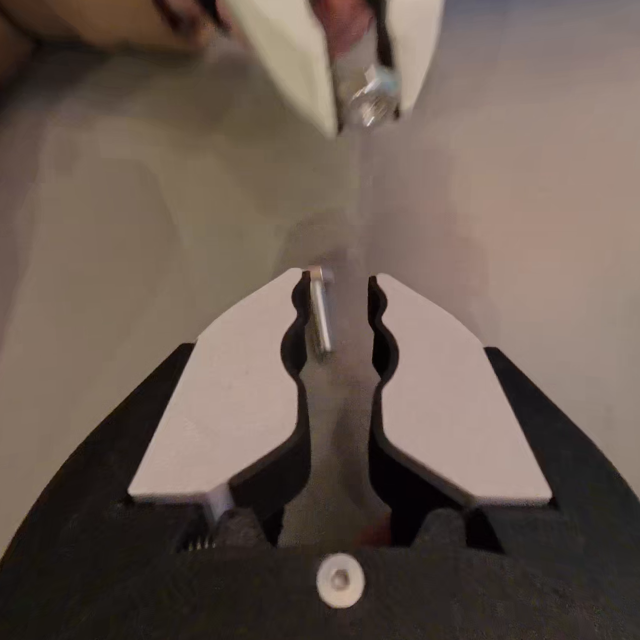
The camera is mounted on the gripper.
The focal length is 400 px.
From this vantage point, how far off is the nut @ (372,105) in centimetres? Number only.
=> 11.5
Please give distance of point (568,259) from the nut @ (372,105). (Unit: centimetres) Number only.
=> 12.2
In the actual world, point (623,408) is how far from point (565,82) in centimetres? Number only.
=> 18.3
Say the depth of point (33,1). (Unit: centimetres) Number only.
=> 23.6
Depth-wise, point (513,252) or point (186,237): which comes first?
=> point (513,252)
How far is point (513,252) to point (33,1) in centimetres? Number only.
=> 30.9
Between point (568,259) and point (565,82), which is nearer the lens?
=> point (568,259)
